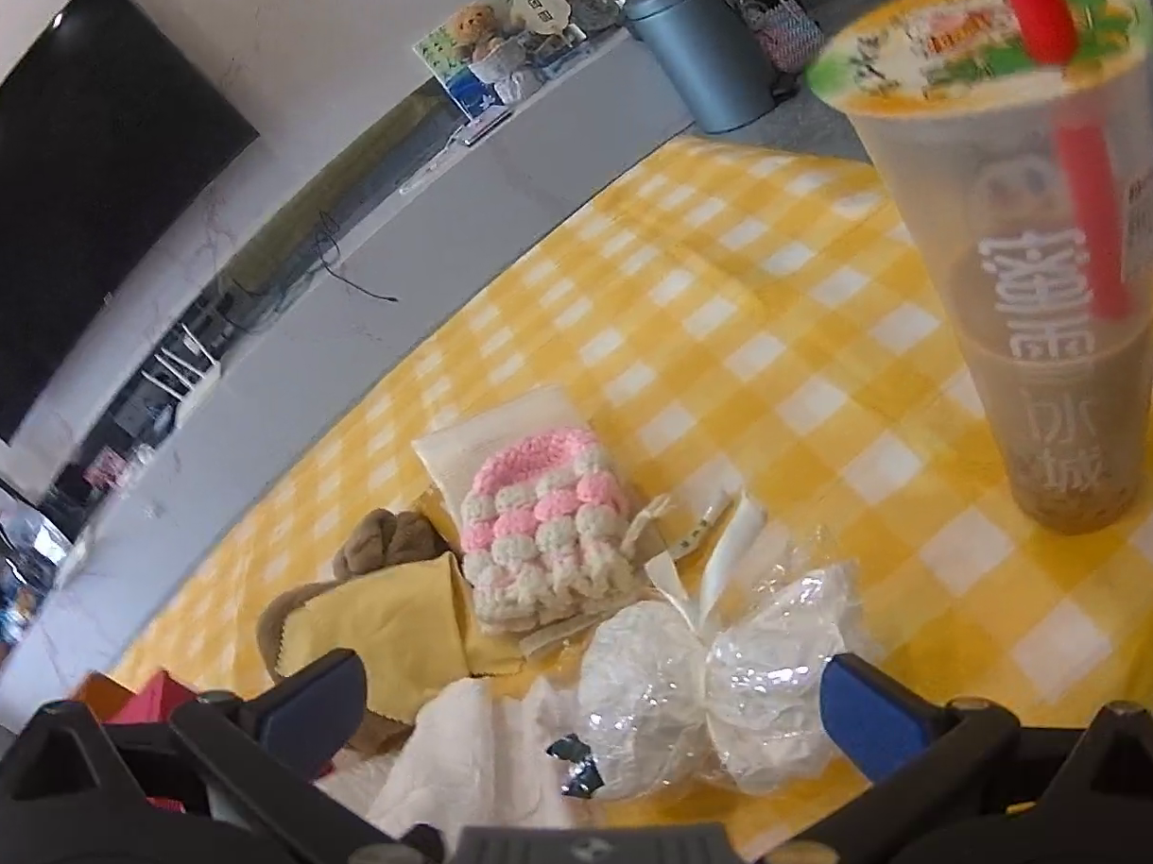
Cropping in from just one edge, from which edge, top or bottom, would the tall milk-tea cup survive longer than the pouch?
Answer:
Bottom
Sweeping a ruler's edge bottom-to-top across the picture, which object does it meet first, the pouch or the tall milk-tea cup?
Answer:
The pouch
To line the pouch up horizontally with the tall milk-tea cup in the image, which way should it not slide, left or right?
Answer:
Left
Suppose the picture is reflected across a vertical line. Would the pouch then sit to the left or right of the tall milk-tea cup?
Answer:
Right
